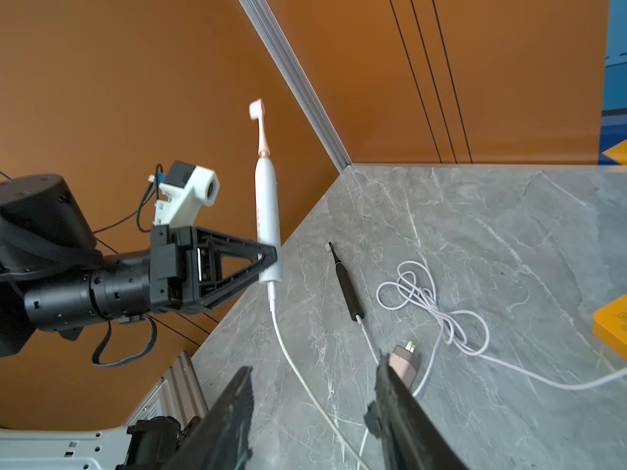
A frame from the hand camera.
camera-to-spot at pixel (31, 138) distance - 0.494 m.
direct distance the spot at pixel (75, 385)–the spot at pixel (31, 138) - 0.498 m.
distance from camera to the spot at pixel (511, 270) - 0.395 m.
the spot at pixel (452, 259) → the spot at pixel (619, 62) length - 0.324 m.
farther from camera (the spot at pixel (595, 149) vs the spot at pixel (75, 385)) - The spot at pixel (75, 385).
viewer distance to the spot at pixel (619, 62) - 0.343 m.
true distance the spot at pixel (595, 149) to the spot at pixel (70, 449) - 0.883 m.
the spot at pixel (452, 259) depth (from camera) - 0.459 m.
